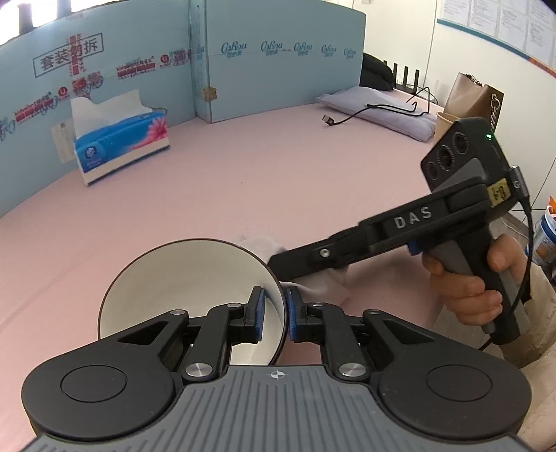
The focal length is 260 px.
further back: the spot at (456,114) or the spot at (135,301) = spot at (456,114)
the spot at (455,47) depth (centimeters) = 115.4
the spot at (127,163) camera range (centimeters) = 34.8
measured distance the spot at (127,163) to the spot at (328,185) (centimeters) = 30.4
distance from the spot at (486,327) to the spot at (135,301) (centimeters) = 25.5
line length the spot at (456,114) to the spot at (455,47) (centimeters) = 151.4
the spot at (328,185)/the spot at (486,327) closer to camera = spot at (486,327)
the spot at (409,328) camera distance (centimeters) = 7.7
